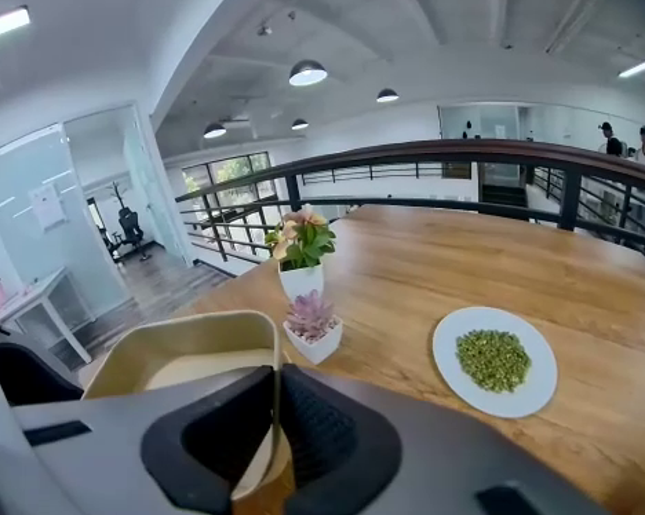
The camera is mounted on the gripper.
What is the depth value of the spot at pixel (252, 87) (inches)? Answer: Somewhere near 156.6 inches.
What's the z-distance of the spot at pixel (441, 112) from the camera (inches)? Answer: It's 184.6 inches away.
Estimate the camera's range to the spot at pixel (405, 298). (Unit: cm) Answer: About 32.4 centimeters from the camera.
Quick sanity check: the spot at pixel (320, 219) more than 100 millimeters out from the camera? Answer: Yes.
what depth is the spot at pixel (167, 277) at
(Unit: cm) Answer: It's about 238.7 centimeters away.
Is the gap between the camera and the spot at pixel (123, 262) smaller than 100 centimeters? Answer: No.
